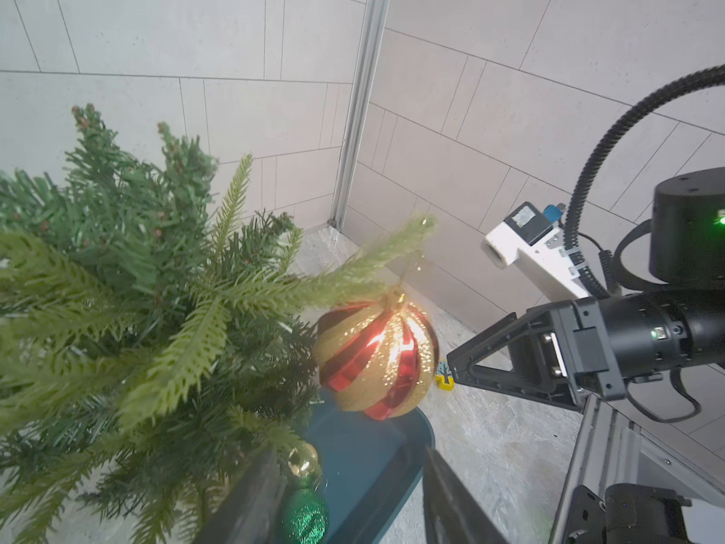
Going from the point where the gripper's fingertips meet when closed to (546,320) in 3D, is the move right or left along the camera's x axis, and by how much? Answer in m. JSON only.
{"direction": "right", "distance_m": 0.135}

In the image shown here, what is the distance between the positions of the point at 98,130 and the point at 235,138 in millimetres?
435

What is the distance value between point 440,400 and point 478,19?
616mm

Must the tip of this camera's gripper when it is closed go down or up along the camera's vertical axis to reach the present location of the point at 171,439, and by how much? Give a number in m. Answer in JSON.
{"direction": "down", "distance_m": 0.046}

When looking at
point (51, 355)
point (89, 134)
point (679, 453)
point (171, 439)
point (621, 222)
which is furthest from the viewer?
point (679, 453)

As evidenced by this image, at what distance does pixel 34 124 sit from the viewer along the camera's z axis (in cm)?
36.4

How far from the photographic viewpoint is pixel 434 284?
76.8cm

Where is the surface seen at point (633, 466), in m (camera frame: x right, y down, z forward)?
(0.457, 0.307, 0.515)

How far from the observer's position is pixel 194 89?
1.529ft

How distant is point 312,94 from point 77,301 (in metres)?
0.596

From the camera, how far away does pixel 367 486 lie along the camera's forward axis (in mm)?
398

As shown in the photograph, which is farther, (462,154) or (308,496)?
(462,154)

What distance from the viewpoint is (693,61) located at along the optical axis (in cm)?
41.7

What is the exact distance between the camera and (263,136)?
0.587 m

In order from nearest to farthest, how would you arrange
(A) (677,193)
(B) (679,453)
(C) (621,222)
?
1. (A) (677,193)
2. (C) (621,222)
3. (B) (679,453)

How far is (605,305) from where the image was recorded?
0.750ft

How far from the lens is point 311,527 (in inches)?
12.56

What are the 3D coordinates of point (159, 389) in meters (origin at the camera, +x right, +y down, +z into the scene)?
(-0.055, 0.030, 0.080)

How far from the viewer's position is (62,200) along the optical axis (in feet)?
0.445

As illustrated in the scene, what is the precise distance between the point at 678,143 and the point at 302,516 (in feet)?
2.210

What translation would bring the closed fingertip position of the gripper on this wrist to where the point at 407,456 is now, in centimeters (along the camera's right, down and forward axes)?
(6.8, 19.8, 34.4)

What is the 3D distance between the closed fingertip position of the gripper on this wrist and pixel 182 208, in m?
0.112

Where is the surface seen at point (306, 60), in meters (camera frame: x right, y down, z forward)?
(-0.105, -0.366, 0.571)

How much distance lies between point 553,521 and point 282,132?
2.473ft

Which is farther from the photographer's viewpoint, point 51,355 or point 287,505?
point 287,505

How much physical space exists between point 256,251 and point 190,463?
0.123 meters

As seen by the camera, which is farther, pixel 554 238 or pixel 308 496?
pixel 308 496
